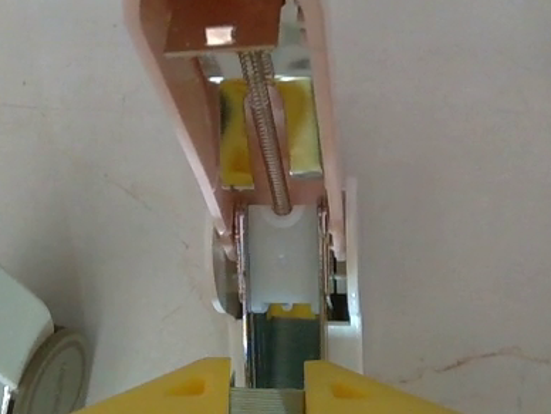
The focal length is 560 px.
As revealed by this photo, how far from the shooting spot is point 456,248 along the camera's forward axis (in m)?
0.116

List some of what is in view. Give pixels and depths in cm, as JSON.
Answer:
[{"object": "bright metal spring", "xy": [266, 131], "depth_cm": 8.2}, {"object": "table", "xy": [521, 63], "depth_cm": 11.5}]

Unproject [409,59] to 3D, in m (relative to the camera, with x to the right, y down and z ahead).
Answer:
(0.028, -0.031, 0.118)

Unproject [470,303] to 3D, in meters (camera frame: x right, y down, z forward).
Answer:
(0.040, 0.020, 0.116)

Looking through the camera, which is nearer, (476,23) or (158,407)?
(158,407)

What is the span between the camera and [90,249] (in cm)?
12.9

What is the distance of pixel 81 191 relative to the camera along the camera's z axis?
0.130 metres

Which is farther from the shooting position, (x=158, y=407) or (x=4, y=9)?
(x=4, y=9)

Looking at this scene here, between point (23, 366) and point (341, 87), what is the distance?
0.085m

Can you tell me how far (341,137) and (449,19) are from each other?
0.033m

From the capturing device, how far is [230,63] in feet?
0.244

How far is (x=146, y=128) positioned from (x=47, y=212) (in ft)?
0.103

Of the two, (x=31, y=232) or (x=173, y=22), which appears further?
(x=31, y=232)

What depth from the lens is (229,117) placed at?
3.26 inches

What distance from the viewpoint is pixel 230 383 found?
0.271 ft

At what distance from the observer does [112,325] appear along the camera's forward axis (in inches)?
5.05

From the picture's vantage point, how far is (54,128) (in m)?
0.131

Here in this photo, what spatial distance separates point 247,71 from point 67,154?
73 mm
